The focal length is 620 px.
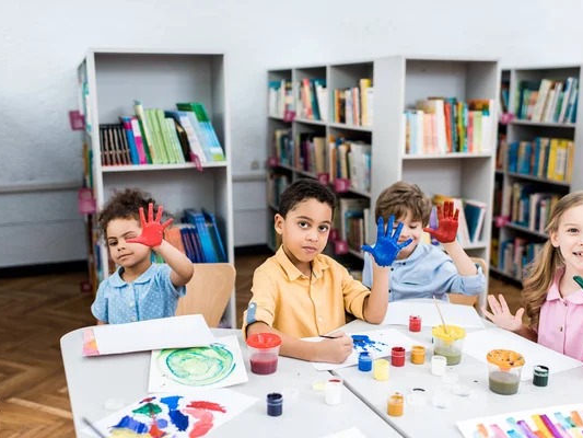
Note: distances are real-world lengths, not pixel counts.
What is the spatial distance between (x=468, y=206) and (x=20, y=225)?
11.4ft

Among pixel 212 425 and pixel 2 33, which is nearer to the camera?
pixel 212 425

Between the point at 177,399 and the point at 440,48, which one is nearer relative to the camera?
the point at 177,399

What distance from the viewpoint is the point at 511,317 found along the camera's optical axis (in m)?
1.85

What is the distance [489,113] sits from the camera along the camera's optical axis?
12.1 ft

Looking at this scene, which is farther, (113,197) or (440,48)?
(440,48)

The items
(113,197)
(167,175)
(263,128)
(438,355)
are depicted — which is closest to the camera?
(438,355)

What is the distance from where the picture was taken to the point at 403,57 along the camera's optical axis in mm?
3325

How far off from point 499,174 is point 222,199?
8.52ft

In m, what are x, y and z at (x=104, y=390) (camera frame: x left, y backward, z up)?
(0.43, -1.46, -0.40)

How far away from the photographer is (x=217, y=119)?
358 centimetres

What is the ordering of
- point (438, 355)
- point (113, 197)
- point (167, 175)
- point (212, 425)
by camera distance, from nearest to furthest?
point (212, 425) < point (438, 355) < point (113, 197) < point (167, 175)

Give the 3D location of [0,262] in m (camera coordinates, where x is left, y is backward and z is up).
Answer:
(2.33, -5.04, -0.35)

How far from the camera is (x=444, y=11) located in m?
5.83

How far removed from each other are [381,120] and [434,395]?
2.45m

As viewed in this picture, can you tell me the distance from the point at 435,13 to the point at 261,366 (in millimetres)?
5047

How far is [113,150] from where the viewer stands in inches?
129

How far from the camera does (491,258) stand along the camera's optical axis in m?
5.07

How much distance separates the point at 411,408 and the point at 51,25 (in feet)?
14.5

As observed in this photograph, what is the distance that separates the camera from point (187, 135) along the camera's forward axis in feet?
11.0

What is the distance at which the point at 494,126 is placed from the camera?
3693 mm

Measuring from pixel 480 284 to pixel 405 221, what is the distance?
1.27ft

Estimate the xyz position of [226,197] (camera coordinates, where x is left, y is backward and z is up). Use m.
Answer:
(0.36, -3.46, 0.12)
